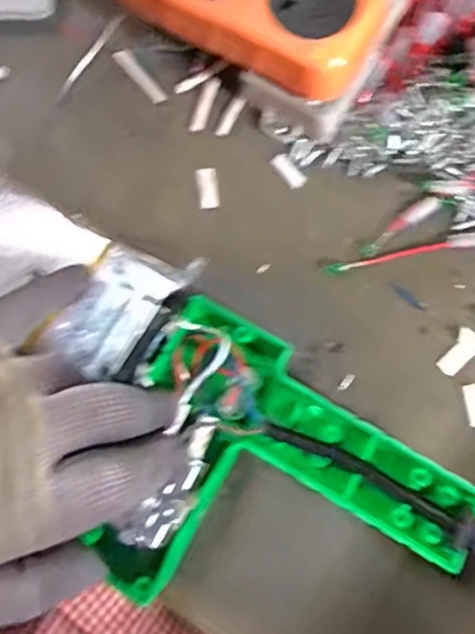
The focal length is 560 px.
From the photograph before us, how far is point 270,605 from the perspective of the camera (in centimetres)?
27.0

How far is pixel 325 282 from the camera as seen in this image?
284mm

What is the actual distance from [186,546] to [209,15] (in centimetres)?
23.7

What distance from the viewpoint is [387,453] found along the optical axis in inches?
9.60

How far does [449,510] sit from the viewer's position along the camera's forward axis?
0.23 metres

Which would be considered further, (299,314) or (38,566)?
(299,314)

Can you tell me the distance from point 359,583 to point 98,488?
135 millimetres

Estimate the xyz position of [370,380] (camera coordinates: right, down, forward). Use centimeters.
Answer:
(6.6, 3.0, 27.7)

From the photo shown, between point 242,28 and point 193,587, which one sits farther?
point 193,587

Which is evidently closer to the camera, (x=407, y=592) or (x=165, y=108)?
(x=407, y=592)

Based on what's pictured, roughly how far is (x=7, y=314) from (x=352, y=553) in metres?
0.18

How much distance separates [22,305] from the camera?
0.24m

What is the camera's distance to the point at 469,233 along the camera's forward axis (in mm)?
279

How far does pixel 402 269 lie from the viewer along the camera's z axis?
0.28 m

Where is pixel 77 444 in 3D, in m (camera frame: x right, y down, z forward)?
(-0.053, 0.041, 0.206)

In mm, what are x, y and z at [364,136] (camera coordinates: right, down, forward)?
(68, -97, 284)

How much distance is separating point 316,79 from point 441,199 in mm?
93

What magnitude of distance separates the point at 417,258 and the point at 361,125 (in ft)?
0.25

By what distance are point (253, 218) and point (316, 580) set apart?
171 mm

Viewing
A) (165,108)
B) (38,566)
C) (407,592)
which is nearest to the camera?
(38,566)

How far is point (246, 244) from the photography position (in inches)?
11.24

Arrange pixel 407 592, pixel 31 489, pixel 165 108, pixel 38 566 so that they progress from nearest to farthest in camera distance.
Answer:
pixel 31 489, pixel 38 566, pixel 407 592, pixel 165 108

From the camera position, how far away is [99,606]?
0.28 metres
